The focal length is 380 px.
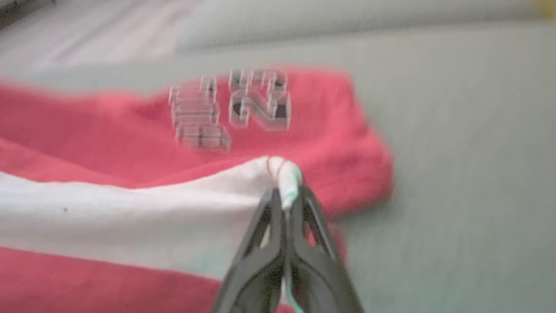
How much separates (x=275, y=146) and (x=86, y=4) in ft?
9.406

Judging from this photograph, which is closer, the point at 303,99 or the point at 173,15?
the point at 303,99

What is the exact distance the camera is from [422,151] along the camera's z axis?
208 millimetres

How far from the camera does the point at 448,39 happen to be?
1.120ft

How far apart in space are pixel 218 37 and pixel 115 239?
0.489 m

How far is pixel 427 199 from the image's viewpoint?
0.594 feet

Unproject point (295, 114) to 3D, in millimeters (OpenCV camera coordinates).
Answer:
(9, -22, 203)

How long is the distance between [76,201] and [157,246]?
35 millimetres

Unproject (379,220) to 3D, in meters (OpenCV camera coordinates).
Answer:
(0.048, 0.030, 0.176)

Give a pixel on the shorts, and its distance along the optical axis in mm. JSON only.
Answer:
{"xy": [24, 201], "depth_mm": 139}

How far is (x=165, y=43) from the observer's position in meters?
1.663

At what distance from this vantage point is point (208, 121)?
0.659ft

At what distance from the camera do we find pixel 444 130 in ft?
0.727

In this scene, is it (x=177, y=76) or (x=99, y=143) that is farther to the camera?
(x=177, y=76)

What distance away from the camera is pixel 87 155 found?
170mm

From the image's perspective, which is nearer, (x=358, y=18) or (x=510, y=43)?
(x=510, y=43)

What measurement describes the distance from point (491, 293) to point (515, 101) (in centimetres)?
14.6

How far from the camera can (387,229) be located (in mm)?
171
